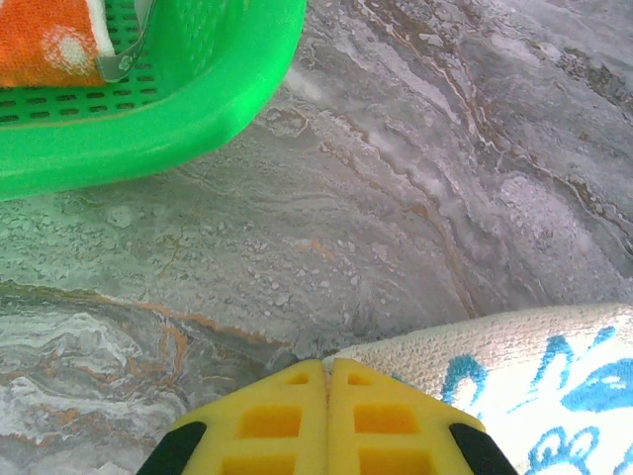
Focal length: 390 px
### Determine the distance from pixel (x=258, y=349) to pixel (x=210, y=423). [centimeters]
11.6

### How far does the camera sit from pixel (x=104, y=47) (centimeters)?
15.7

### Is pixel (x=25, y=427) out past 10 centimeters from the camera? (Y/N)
Y

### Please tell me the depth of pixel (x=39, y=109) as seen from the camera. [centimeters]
16.6

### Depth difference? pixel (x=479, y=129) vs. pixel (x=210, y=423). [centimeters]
17.3

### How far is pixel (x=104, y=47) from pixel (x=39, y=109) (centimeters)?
4.1

